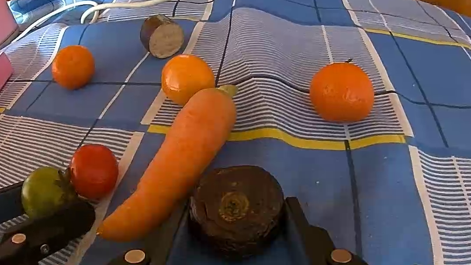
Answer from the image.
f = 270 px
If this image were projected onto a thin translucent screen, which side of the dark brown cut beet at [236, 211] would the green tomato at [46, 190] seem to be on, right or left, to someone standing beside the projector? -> Left.
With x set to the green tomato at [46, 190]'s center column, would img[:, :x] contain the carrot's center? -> No.
